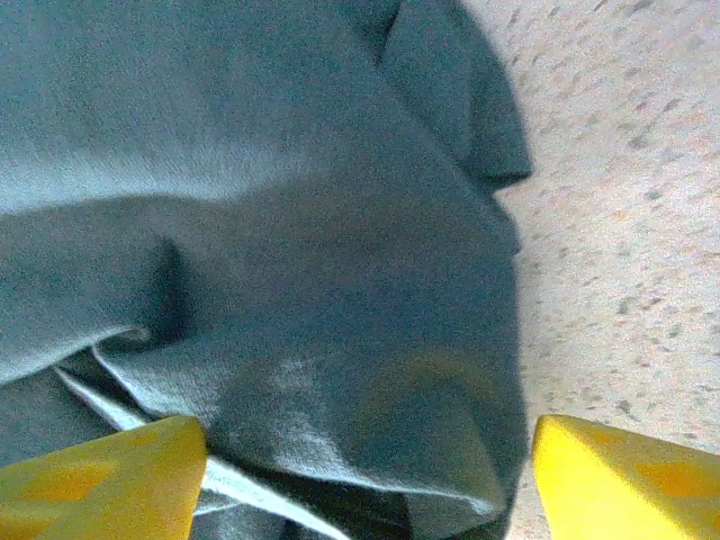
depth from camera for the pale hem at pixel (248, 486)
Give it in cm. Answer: 9.5 centimetres
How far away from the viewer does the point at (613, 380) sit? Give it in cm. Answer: 14.0 centimetres
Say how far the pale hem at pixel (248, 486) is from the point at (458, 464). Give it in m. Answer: 0.047 metres
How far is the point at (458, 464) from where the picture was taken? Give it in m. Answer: 0.098 metres
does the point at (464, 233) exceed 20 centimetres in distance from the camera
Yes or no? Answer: No
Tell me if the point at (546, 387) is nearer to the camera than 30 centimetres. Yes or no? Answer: Yes
